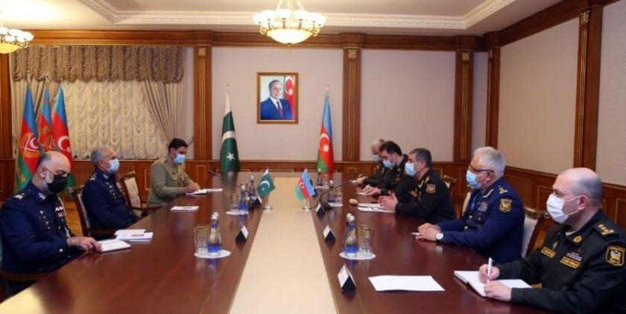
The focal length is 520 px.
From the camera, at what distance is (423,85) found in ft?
27.5

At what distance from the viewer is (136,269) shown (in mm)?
2180

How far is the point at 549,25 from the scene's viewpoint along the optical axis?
6.49 m

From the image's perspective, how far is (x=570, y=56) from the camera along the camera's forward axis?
6070 mm

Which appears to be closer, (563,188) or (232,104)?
(563,188)

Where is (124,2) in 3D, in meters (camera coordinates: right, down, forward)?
(-2.50, -2.05, 6.85)

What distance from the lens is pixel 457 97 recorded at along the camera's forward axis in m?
8.36

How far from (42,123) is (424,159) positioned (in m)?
5.72

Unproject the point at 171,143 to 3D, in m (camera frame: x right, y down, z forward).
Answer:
(-1.37, -0.13, 4.99)

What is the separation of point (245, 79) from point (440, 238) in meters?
6.02

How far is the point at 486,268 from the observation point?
2.04m

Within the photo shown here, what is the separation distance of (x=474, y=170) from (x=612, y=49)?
3.37 meters

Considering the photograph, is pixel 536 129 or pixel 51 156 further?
pixel 536 129

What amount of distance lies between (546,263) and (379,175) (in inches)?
153

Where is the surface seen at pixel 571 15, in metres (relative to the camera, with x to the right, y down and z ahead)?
(3.00, -1.64, 6.02)

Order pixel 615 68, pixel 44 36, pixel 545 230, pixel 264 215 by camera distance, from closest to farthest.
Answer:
pixel 264 215, pixel 615 68, pixel 545 230, pixel 44 36

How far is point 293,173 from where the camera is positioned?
6500 mm

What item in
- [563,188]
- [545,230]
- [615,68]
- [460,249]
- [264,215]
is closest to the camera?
[563,188]

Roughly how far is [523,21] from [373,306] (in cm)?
640

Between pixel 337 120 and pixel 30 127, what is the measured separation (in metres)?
4.46

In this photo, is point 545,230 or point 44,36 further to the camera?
point 44,36

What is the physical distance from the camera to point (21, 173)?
6898 mm

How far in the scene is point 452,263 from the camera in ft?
7.68
